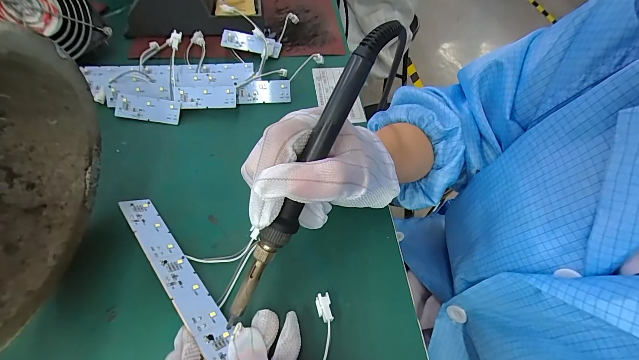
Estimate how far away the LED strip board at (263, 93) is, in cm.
34.0
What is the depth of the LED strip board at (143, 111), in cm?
31.7
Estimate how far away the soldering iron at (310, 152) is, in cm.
17.6
